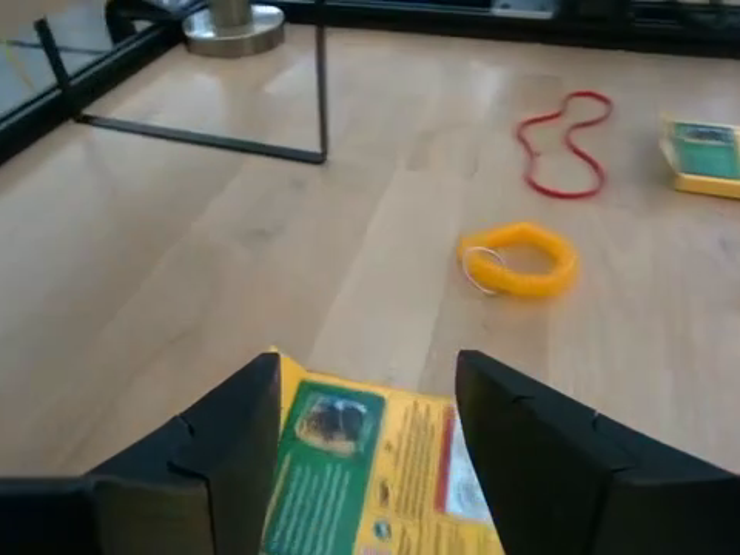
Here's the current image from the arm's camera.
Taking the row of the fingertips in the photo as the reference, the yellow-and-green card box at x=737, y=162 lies above it.
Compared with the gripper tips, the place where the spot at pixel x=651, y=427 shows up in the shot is lower.
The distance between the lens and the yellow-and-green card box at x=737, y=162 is 27.4 cm.
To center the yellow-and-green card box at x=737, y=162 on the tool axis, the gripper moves 22.2 cm right and 2.5 cm up.
